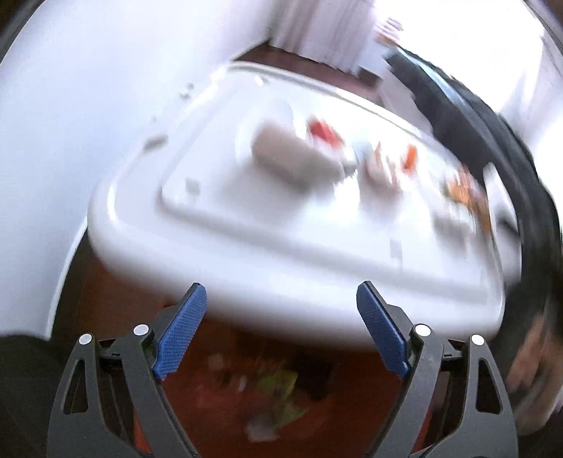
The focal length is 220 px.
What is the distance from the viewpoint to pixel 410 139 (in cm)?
38.1

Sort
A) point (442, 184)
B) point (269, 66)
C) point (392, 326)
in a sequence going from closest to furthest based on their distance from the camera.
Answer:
1. point (392, 326)
2. point (442, 184)
3. point (269, 66)

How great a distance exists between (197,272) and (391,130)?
16.78 inches

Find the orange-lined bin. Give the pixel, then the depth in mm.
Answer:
[246, 408], 331 mm

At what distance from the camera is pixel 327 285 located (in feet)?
0.564

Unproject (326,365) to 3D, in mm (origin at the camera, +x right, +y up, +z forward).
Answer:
(100, -300, 409)

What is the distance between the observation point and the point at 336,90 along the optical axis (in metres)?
0.378

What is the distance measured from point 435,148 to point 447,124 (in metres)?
0.265

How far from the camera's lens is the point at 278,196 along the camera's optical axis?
0.207m

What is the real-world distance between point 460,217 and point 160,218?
1.417 feet

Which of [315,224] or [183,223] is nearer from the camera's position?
[183,223]

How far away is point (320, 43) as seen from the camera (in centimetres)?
135.2

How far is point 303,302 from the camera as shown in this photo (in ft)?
0.519

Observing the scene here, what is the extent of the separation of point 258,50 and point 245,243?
6.353 ft

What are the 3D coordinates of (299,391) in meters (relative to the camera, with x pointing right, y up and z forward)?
(0.038, -0.342, 0.371)

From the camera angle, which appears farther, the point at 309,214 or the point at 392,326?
the point at 309,214

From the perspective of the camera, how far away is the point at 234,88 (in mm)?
293

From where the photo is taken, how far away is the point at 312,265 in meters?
0.179
